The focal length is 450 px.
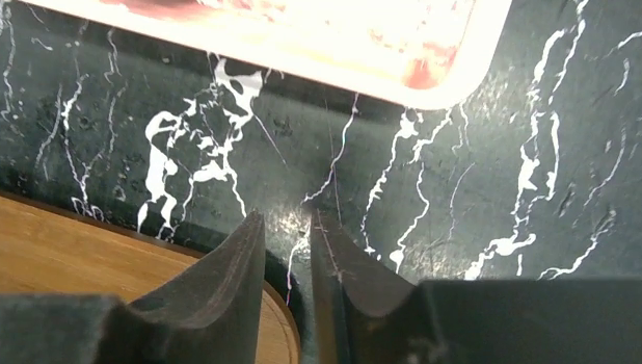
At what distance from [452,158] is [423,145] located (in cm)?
1.7

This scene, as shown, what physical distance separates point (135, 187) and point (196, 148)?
1.74 inches

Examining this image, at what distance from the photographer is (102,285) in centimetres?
23.8

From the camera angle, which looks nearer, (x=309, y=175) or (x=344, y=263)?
(x=344, y=263)

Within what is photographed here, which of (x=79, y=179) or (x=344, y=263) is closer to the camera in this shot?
(x=344, y=263)

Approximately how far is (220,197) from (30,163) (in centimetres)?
11.9

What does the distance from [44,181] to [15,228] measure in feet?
0.114

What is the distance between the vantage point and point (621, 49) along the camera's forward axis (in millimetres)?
226

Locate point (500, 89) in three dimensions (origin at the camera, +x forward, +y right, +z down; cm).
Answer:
(23.3, 9.1, -4.7)

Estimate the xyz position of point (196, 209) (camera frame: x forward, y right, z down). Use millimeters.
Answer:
(254, -71, 16)

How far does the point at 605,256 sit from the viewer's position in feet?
0.793

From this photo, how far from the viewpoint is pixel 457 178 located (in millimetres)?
241

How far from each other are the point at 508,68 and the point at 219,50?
0.151 metres

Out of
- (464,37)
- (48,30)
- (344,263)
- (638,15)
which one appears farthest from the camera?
(48,30)

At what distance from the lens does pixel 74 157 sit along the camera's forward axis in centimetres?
25.5

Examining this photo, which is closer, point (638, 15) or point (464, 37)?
point (464, 37)

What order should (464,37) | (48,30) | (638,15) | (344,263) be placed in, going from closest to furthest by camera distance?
(344,263)
(464,37)
(638,15)
(48,30)

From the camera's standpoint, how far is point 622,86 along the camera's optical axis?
22.9 cm

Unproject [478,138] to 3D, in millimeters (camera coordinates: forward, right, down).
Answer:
(237, 81, -23)

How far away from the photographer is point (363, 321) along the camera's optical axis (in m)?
0.070

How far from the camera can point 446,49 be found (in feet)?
0.534

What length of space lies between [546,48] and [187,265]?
21.3 centimetres

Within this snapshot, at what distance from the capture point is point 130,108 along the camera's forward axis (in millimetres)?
248
